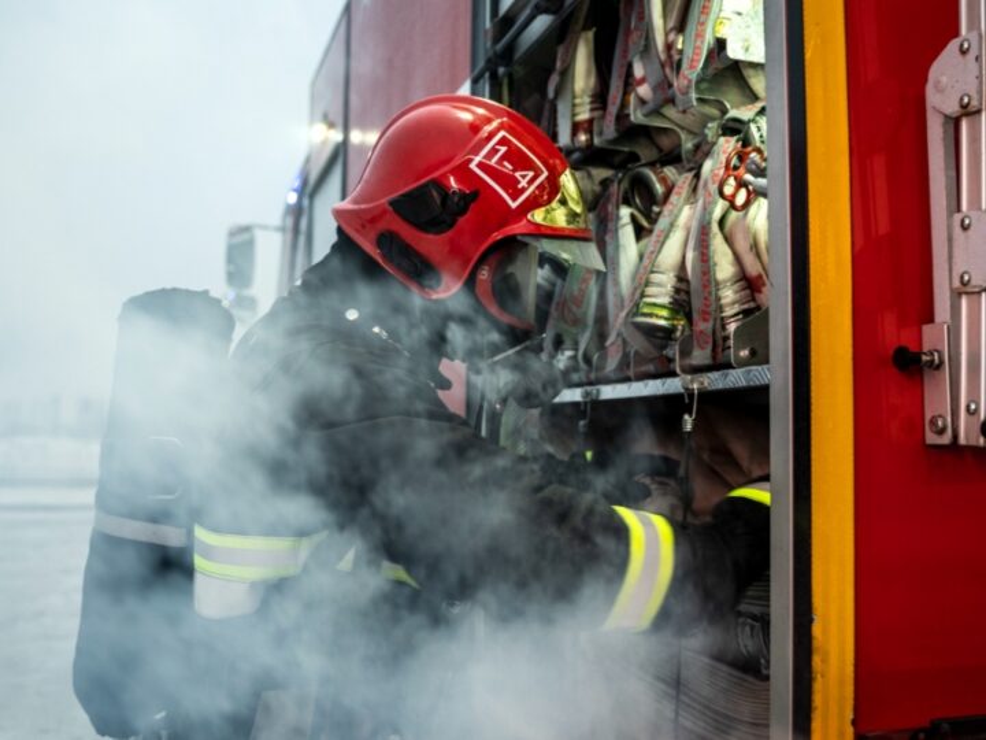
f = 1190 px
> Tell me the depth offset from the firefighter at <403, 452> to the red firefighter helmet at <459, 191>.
about 0.25m
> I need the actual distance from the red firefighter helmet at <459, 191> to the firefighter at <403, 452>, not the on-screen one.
about 0.40m
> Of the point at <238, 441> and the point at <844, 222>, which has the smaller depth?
the point at <844, 222>
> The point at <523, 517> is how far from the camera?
about 1.26m
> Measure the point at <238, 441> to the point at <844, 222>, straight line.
about 0.71m
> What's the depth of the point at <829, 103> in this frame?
about 1.14m
